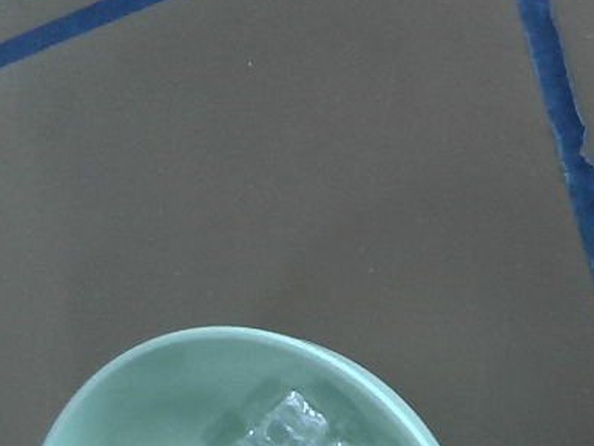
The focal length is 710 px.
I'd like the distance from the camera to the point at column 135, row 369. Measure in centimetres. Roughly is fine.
Depth: 21 cm.
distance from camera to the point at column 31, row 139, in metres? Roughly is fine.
That's 0.30 m.
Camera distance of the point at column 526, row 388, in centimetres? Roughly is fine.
Estimated at 22 cm.
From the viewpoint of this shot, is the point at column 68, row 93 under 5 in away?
Nope
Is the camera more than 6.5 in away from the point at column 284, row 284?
Yep
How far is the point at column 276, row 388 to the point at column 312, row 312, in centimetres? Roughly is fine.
approx 3 cm
